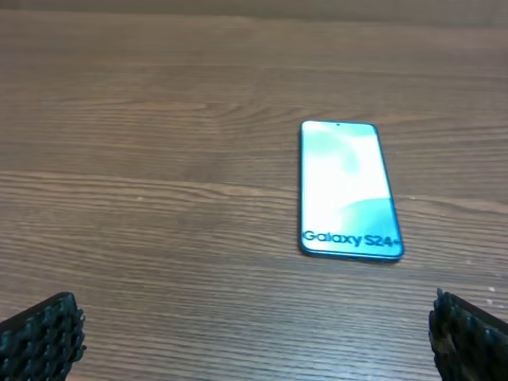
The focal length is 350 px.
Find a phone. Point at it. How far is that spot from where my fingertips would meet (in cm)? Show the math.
Where the fingertips would meet: at (242, 313), depth: about 9.5 cm
Phone: at (349, 231), depth: about 25.8 cm
Ahead = object depth - fingertip depth = 25.8 - 9.5 = 16.3 cm
Right of the fingertips: about 7.8 cm
Down from the fingertips: about -0.4 cm
Distance = sqrt(ahead^2 + right^2 + down^2) = sqrt(16.3^2 + 7.8^2 + (-0.4)^2) = 18.1 cm
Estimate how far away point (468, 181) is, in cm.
30.4
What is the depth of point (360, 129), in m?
0.339
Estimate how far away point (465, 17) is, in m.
0.528
